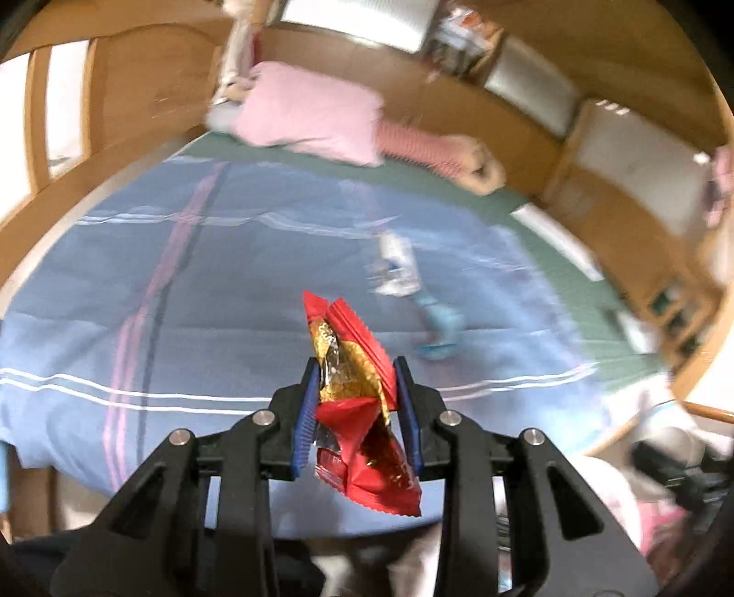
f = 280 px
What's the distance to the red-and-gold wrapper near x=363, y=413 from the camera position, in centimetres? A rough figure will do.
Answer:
~10 cm
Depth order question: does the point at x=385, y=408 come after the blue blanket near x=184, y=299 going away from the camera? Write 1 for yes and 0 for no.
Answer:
0
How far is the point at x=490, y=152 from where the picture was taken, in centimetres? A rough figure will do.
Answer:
~136 cm
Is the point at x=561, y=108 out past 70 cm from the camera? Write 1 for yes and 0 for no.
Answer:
1
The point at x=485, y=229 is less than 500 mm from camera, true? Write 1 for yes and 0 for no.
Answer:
0
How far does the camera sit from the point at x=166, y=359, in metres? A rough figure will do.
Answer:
~0.22 m
